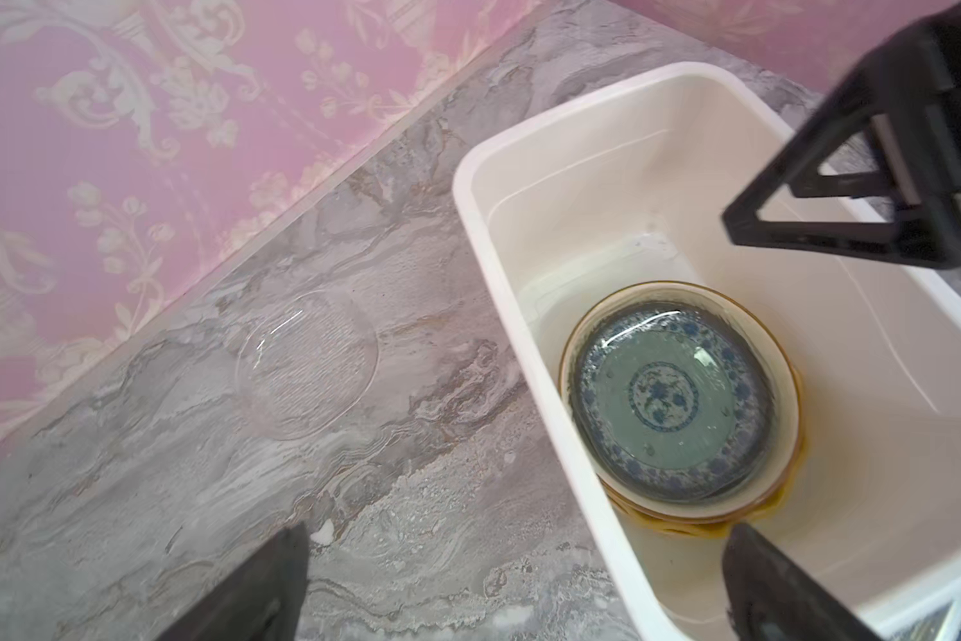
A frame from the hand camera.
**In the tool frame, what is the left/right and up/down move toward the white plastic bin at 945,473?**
Right: 0.248 metres / down: 0.106 metres.

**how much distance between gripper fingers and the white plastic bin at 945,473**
Approximately 0.294 metres.

